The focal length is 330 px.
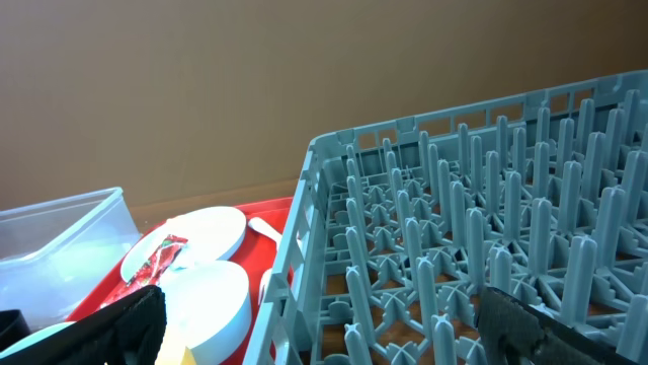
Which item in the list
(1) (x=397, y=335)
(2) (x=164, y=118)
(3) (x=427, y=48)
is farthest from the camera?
(2) (x=164, y=118)

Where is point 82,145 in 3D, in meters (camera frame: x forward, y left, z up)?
(0.677, 0.496, 0.075)

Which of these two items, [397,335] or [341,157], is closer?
[397,335]

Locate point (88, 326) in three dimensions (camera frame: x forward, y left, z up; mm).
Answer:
(67, 48, -30)

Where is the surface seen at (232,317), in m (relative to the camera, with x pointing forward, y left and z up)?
(0.294, 0.079, -0.122)

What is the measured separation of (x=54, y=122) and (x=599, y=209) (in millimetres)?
878

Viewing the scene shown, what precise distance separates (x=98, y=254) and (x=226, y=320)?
291 mm

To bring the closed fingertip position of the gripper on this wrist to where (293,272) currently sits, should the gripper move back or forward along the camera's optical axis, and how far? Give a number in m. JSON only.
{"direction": "forward", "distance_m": 0.205}

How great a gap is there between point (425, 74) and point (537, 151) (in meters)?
0.26

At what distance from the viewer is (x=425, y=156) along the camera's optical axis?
478mm

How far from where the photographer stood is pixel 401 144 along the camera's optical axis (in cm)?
52.4

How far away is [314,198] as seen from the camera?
1.361ft

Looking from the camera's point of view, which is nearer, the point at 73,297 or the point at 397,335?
the point at 397,335

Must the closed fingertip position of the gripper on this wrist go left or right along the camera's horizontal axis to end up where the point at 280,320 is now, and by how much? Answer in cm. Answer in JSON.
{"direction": "left", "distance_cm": 2.8}

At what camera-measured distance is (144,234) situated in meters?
0.56

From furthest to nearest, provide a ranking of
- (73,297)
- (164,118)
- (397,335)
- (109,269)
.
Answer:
1. (164,118)
2. (109,269)
3. (73,297)
4. (397,335)

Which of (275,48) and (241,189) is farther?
(241,189)

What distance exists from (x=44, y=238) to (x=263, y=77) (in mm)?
487

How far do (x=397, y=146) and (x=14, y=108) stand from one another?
0.76 m

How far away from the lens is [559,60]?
0.53m

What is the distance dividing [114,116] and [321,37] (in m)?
0.43

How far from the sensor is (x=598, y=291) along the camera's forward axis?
0.26m

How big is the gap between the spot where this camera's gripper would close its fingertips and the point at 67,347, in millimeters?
58

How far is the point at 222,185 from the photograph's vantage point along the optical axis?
0.69m

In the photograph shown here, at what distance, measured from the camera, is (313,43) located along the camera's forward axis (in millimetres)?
557

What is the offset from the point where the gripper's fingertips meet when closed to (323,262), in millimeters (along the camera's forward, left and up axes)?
(284, -3, -58)

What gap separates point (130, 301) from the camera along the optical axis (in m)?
0.08
